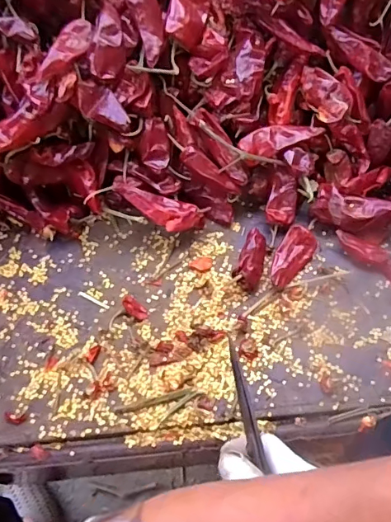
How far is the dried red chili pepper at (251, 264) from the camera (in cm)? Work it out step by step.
Endpoints: (263, 234), (242, 288)
Physical size ≈ 5.7 cm
Size in pixels = √((263 - 242)² + (288 - 234)²) = 58 px
Focal length ≈ 470 px
Distance from the camera = focal length × physical size / size in pixels = 470 × 5.7 / 58 = 46.2 cm
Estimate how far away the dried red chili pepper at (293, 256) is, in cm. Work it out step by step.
Endpoints: (309, 229), (273, 287)
Physical size ≈ 6.8 cm
Size in pixels = √((309 - 273)² + (287 - 229)²) = 68 px
Distance from the camera = focal length × physical size / size in pixels = 470 × 6.8 / 68 = 47.0 cm
